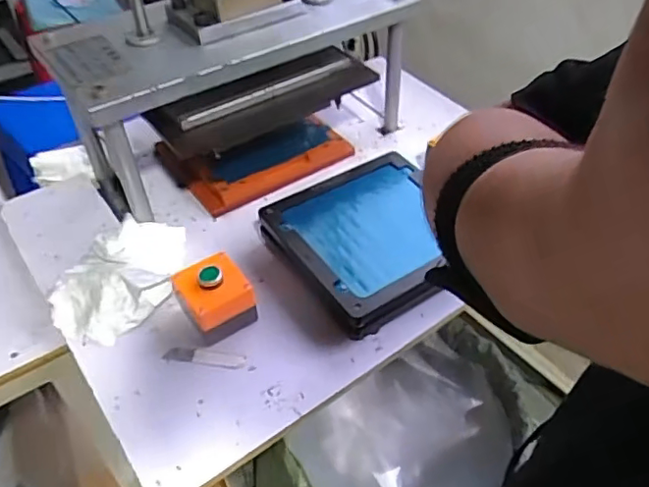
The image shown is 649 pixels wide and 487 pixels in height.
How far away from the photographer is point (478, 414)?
0.951m

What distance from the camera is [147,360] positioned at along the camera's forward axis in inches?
26.52

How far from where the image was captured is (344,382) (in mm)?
647

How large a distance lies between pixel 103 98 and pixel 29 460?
0.724 m

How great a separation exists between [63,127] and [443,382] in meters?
0.945

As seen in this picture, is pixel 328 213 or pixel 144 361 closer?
pixel 144 361

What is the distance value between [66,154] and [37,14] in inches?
40.21

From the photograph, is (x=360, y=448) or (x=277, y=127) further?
(x=360, y=448)

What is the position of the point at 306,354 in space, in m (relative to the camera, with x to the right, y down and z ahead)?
(-0.020, 0.130, 0.677)

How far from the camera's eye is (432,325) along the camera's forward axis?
2.282ft

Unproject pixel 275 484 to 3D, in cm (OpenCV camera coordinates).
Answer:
(-8.4, 41.6, 100.4)

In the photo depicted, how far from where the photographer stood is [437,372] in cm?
102.2

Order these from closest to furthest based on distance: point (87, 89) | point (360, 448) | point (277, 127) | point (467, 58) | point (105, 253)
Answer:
point (87, 89) < point (105, 253) < point (277, 127) < point (360, 448) < point (467, 58)

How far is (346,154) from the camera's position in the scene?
0.922 meters

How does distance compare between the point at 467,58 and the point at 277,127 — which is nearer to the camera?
the point at 277,127

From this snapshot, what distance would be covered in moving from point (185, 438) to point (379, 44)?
83.0 centimetres

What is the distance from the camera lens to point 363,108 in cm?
100.0

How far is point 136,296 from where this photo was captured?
696mm

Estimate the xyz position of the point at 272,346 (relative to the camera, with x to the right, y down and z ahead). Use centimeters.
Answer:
(-6.1, 12.1, 68.5)

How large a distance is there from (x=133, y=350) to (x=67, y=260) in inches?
7.15

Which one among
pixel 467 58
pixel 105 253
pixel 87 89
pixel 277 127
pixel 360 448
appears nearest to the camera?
pixel 87 89

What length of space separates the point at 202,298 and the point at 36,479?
64.5cm

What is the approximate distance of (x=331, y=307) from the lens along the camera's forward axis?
0.728 meters
